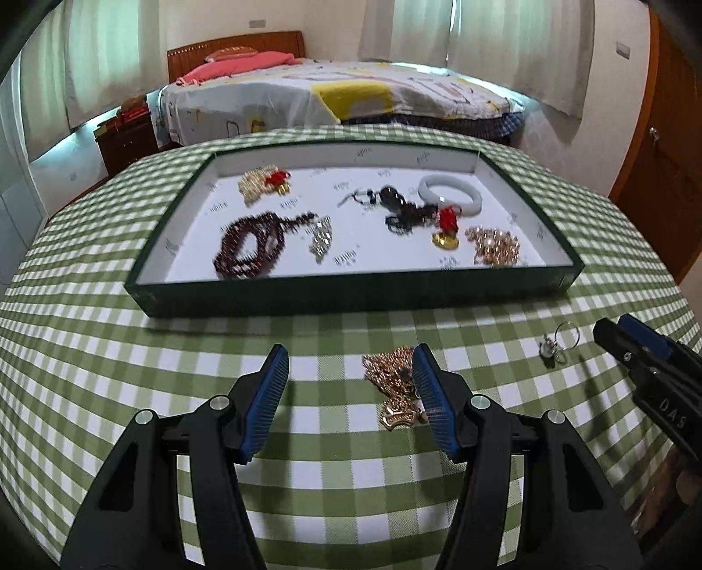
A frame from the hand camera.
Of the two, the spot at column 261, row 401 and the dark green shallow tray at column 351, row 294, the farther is the dark green shallow tray at column 351, row 294.
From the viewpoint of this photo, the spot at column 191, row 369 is thirteen centimetres away.
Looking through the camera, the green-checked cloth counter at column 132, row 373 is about twelve centimetres away.
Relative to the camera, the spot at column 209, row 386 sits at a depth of thirteen centimetres.
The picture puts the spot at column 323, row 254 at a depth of nineteen centimetres.
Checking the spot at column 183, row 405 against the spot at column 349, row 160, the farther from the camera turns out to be the spot at column 349, row 160.
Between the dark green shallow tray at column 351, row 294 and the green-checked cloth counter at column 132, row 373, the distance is fifteen centimetres.
